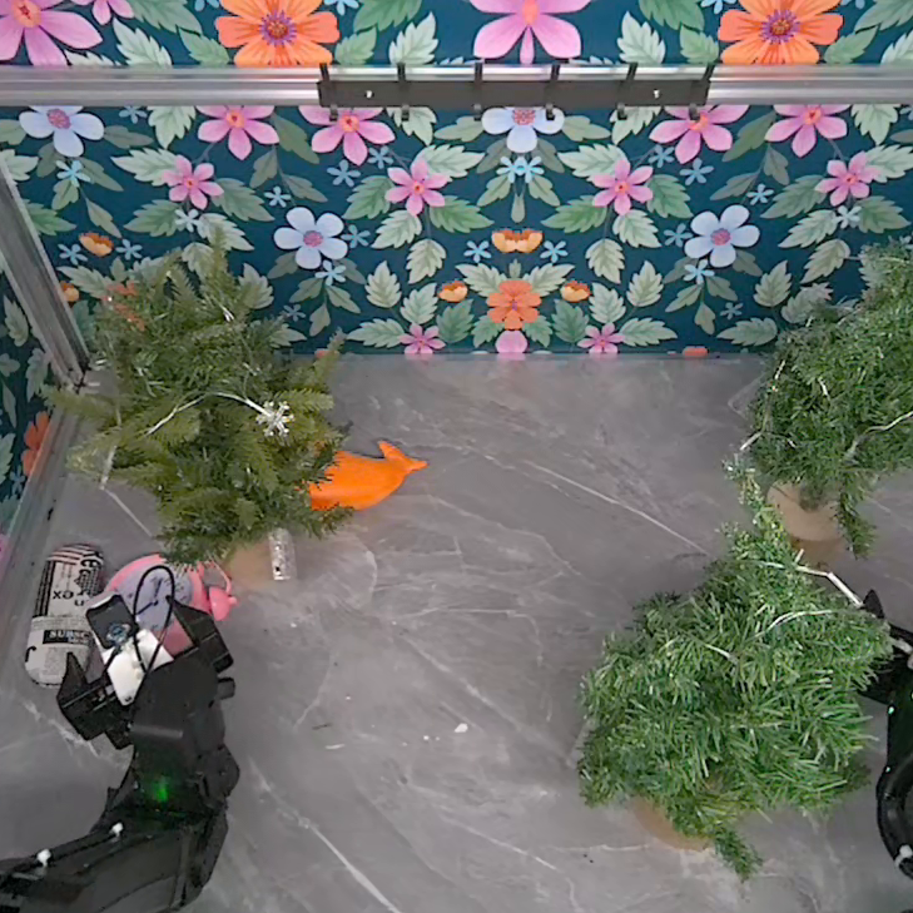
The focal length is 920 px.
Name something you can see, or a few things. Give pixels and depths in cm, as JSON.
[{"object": "orange plush toy", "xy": [355, 480], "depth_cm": 106.0}, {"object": "black hook rail", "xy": [332, 93], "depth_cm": 93.3}]
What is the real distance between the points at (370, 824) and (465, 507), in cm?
36.8
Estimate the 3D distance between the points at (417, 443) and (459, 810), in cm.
45.0
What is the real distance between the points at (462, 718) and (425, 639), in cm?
9.5
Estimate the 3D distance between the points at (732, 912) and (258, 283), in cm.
87.3
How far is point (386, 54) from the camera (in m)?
0.938
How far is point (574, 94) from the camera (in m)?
0.944
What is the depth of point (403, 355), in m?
1.253
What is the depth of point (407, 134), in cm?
101.9
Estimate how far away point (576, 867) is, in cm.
83.3
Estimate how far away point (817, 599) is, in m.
0.578
